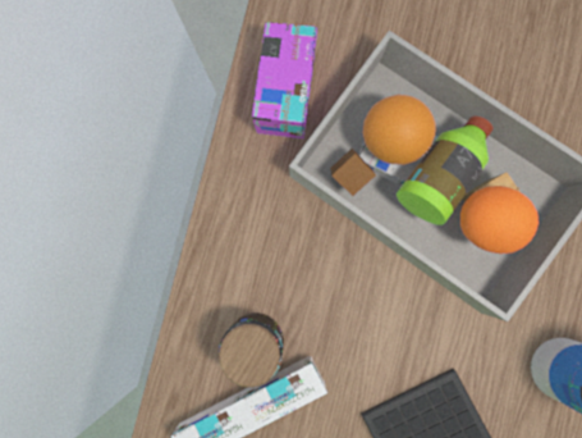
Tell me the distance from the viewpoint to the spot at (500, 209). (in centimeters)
49 cm
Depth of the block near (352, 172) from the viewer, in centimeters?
56 cm
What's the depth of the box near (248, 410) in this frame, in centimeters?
55 cm
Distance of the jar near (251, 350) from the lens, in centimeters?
50 cm
